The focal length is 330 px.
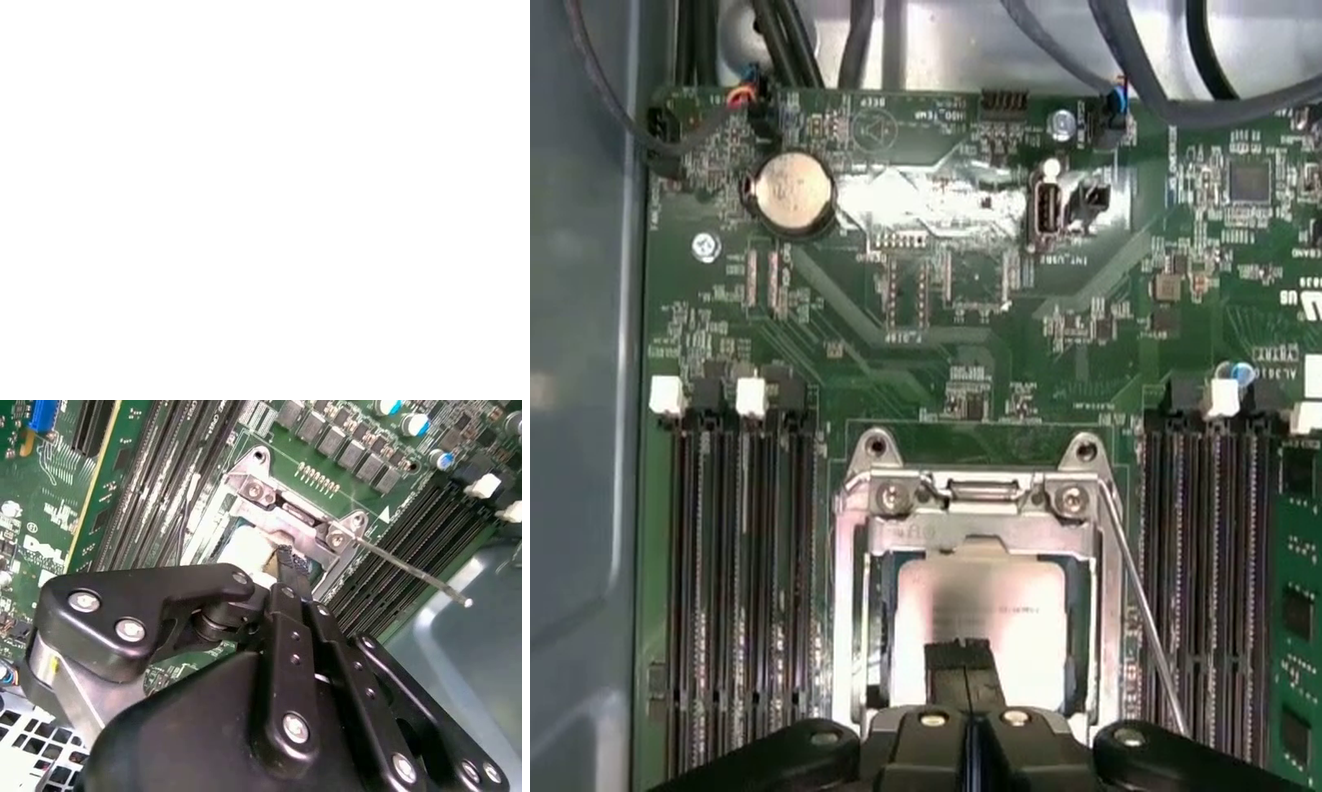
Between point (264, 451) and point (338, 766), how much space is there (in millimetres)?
124

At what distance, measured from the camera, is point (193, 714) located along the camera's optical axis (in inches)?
2.46

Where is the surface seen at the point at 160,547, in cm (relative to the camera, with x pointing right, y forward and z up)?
(-5.0, 16.4, 2.4)

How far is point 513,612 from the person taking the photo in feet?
0.453

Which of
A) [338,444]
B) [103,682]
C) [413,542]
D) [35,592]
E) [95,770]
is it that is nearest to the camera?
[95,770]

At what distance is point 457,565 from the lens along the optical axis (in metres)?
0.169

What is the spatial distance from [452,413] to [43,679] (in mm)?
171

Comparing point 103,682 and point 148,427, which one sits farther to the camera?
point 148,427

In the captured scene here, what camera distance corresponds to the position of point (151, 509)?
0.153m

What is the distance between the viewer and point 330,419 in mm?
134

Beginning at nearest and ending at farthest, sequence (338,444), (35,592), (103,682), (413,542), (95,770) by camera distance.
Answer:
(95,770)
(103,682)
(338,444)
(413,542)
(35,592)

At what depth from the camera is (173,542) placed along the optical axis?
0.533 feet

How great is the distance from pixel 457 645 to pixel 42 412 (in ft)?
0.685

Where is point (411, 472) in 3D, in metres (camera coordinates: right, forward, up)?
(0.069, 0.146, 0.055)

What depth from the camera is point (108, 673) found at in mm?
68

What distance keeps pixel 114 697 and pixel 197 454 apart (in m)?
0.111

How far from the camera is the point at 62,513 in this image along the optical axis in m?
0.158

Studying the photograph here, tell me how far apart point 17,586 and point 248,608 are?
151mm

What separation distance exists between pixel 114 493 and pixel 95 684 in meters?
0.101

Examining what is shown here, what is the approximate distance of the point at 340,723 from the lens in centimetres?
8.0

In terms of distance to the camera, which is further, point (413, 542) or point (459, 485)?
point (413, 542)

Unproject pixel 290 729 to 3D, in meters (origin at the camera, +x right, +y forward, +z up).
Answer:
(0.006, 0.062, -0.026)

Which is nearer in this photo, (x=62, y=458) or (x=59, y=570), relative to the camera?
(x=62, y=458)
